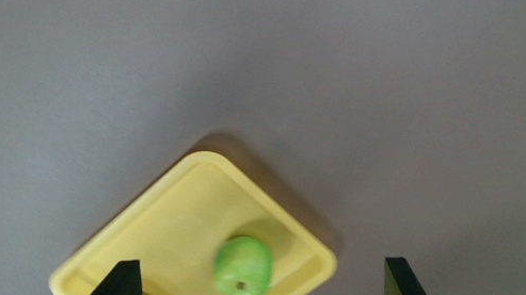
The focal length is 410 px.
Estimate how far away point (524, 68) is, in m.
0.49
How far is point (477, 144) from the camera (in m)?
0.53
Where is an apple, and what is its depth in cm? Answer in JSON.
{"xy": [241, 268], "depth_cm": 52.1}
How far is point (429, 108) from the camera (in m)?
0.51
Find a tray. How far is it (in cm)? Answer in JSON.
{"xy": [176, 222], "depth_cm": 56.7}
